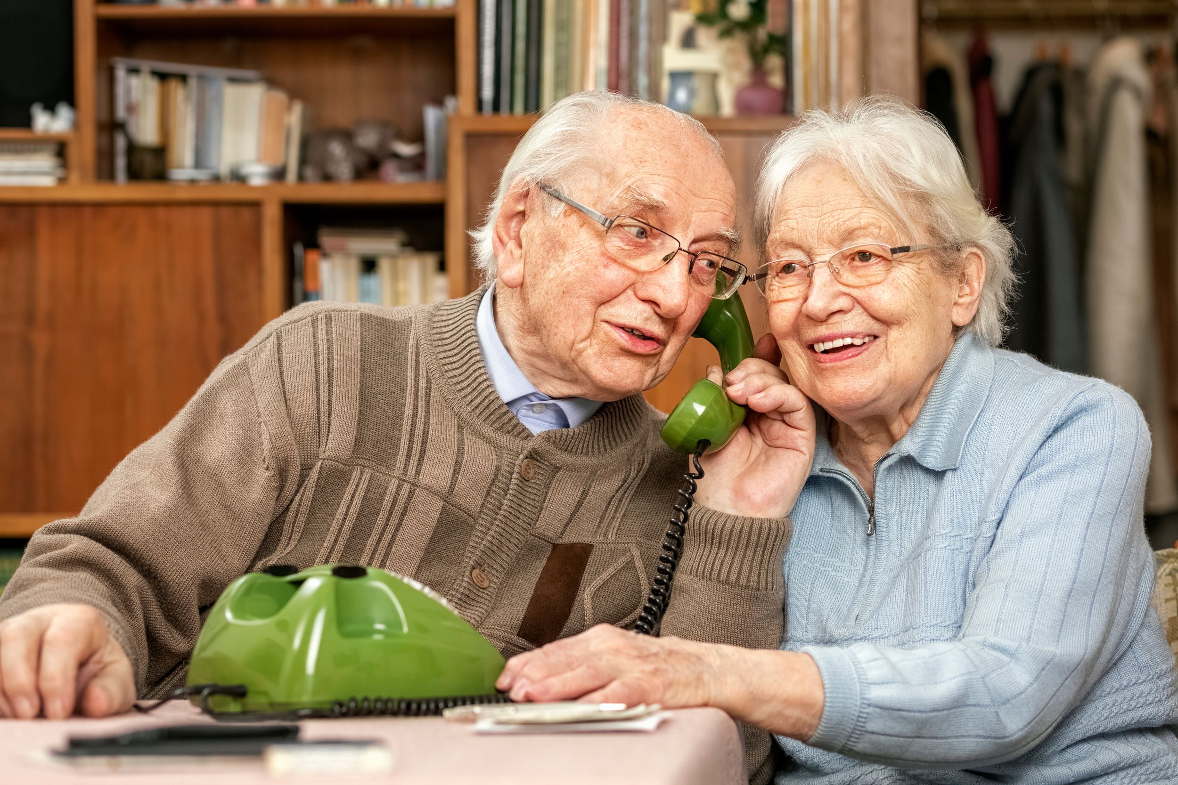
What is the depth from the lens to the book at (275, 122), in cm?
352.0
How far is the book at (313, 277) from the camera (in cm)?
342.4
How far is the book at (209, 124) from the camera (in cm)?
352.0
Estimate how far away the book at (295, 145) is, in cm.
355.3
